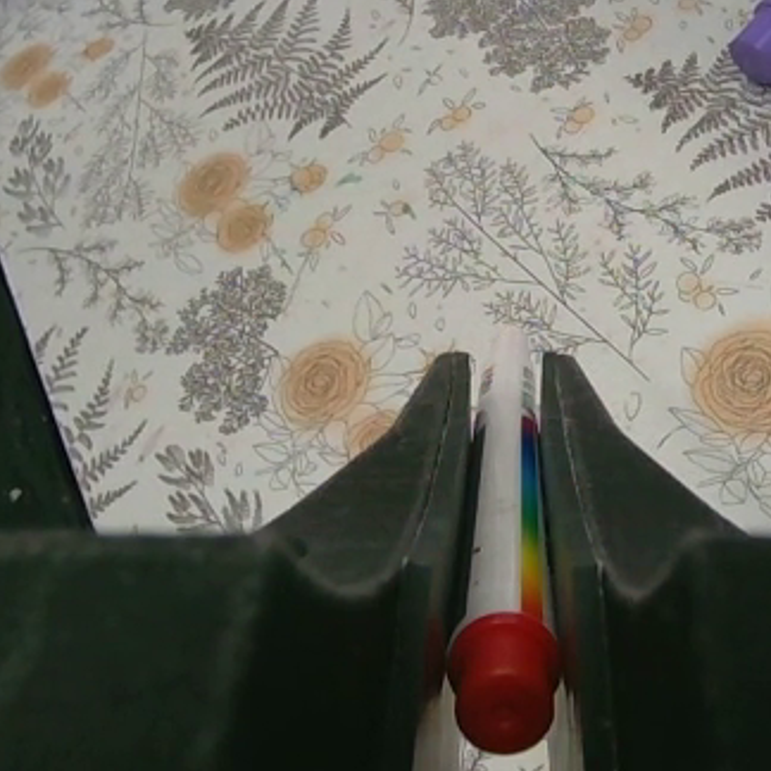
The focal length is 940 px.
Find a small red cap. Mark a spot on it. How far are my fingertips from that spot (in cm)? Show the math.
Where the fingertips would meet: at (511, 374), depth ~ 14.9 cm
Small red cap: at (505, 657), depth ~ 8.1 cm
Ahead = object depth - fingertip depth = 8.1 - 14.9 = -6.8 cm
Right of the fingertips ~ 0.0 cm
Down from the fingertips ~ 1.6 cm
Total distance = sqrt(ahead**2 + right**2 + down**2) = sqrt((-6.8)**2 + 0.0**2 + 1.6**2) = 7.0 cm
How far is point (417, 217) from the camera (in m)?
0.417
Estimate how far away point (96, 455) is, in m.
0.395
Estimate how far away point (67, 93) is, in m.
0.558
